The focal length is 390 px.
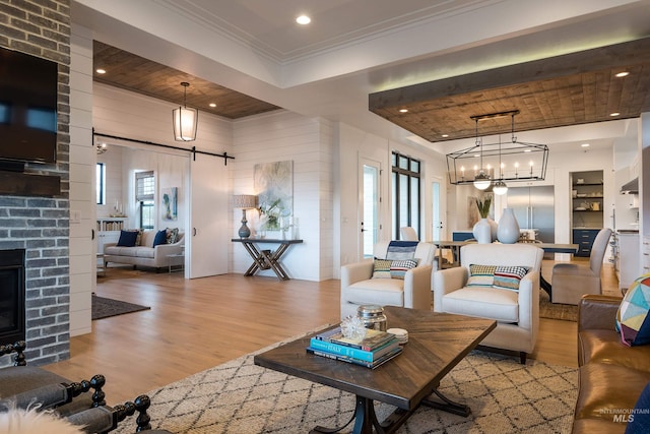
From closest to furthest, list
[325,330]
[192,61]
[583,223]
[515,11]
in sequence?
[325,330] → [515,11] → [192,61] → [583,223]

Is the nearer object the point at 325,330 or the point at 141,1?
the point at 325,330

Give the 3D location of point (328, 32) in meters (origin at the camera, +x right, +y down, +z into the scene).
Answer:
(0.04, -2.03, 4.31)

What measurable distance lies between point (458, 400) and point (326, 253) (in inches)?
187

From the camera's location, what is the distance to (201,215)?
7363mm

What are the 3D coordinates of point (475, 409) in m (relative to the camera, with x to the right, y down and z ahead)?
(0.87, 1.10, 2.25)

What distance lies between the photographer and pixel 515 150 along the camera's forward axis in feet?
33.3

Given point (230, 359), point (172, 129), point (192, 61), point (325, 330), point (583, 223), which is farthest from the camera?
point (583, 223)

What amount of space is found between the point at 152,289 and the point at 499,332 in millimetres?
5183

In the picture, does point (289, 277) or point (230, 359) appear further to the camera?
point (289, 277)

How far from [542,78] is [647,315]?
9.59ft

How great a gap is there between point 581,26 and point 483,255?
95.1 inches

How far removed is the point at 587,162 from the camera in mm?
10031

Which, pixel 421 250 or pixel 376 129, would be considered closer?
pixel 421 250

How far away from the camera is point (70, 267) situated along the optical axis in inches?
143

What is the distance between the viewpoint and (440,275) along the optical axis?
11.0 ft

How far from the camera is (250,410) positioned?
226 centimetres

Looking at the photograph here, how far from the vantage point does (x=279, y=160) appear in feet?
24.0

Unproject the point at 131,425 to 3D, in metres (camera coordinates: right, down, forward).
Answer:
(-1.04, 1.12, 2.10)

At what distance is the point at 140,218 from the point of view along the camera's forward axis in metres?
10.4

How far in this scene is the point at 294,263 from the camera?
23.5 feet

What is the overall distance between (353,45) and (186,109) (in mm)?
2590

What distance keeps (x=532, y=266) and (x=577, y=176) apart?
9.20 meters
